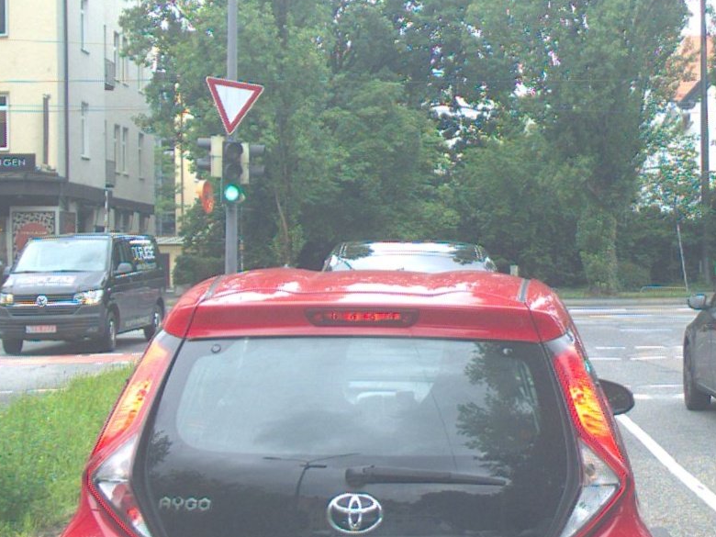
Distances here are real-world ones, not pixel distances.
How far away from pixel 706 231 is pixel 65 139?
1028 inches

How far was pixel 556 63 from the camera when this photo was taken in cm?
4936

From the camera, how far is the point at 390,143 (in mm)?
59598

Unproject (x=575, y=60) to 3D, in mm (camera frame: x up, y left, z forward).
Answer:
(6945, -7555, 51268)

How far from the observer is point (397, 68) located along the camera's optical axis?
2870 inches

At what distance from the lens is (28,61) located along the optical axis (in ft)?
197

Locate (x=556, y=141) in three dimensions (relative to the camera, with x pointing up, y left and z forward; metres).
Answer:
(4.27, -7.00, 51.93)

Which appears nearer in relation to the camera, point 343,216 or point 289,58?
point 289,58

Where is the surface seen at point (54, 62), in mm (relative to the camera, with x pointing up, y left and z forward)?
(7812, 12038, 60098)

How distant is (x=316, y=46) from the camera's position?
172 feet

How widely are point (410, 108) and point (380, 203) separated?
1473 cm

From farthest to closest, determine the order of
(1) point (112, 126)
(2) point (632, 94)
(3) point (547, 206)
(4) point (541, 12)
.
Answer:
(1) point (112, 126) → (3) point (547, 206) → (2) point (632, 94) → (4) point (541, 12)

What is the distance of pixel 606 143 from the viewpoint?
52.0 m

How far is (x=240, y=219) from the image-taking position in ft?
193

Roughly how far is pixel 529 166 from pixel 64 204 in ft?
61.4

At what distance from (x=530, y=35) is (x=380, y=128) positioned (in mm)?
12433

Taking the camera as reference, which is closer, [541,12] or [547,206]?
[541,12]

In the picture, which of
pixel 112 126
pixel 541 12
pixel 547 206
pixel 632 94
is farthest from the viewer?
pixel 112 126

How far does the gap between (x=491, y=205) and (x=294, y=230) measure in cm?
966

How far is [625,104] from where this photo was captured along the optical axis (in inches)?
2013

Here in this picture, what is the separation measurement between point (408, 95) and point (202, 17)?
1678 centimetres

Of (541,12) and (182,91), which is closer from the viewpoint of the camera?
(541,12)

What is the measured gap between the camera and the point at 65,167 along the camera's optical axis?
60921 mm
